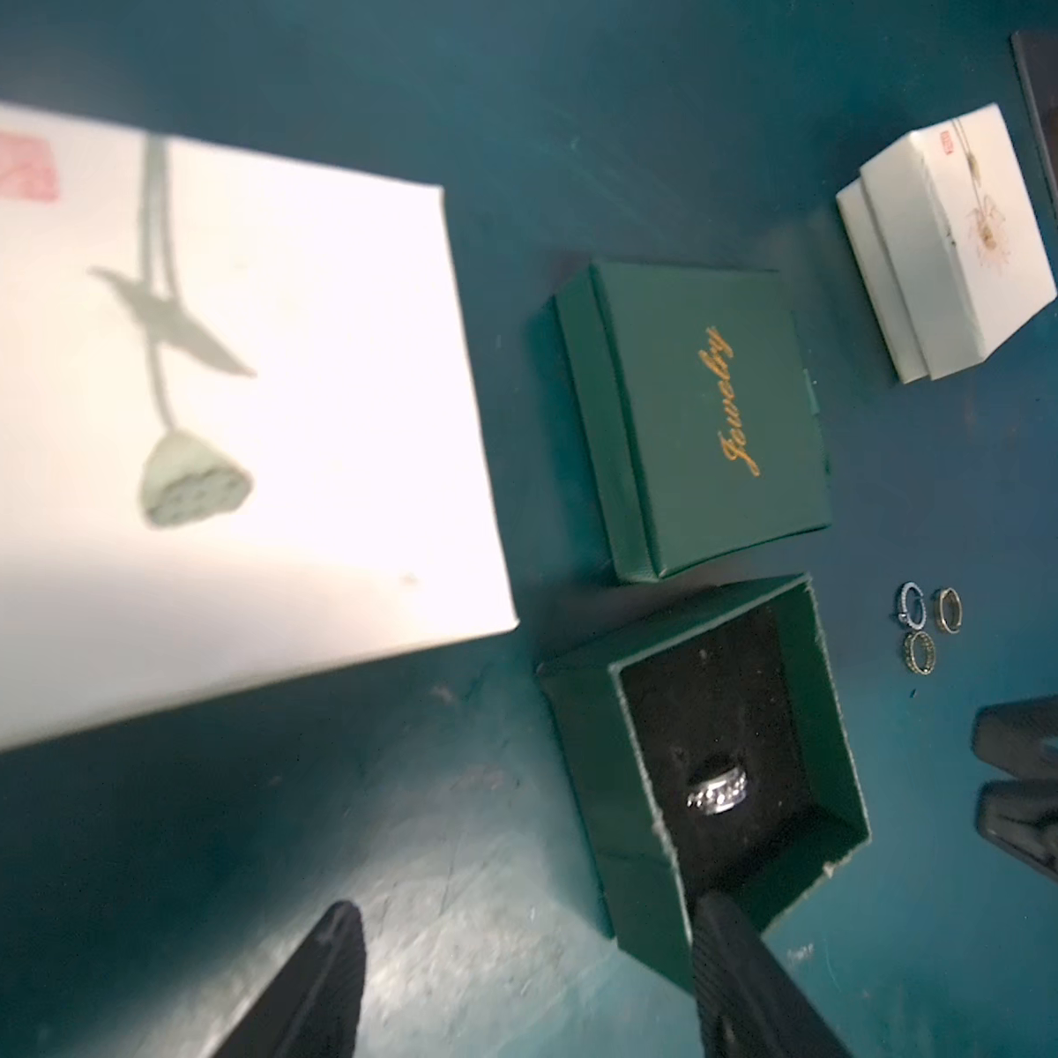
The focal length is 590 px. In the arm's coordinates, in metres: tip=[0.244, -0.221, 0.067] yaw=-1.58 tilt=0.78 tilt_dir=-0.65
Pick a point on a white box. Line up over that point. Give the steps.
White box: pixel (170, 412)
Where the gripper would land: (414, 811)
Gap right in the image: about -0.056 m
Gap up in the image: about 0.074 m
Image right, in the arm's axes = (cos(yaw), sin(yaw)) = (cos(-1.58), sin(-1.58)) = (-0.009, -1.000)
Image up, in the arm's axes = (-sin(yaw), cos(yaw)) = (1.000, -0.009)
Move = gap right * image right + gap up * image up = -0.056 * (-0.009, -1.000) + 0.074 * (1.000, -0.009) = (0.075, 0.055) m
New position = tip + move = (0.244, -0.221) + (0.075, 0.055) = (0.319, -0.166) m
Distance to move = sqrt(0.075^2 + 0.055^2) = 0.093 m
Lined up before moving (within 0.02 m)? 0.093 >= 0.02, so no
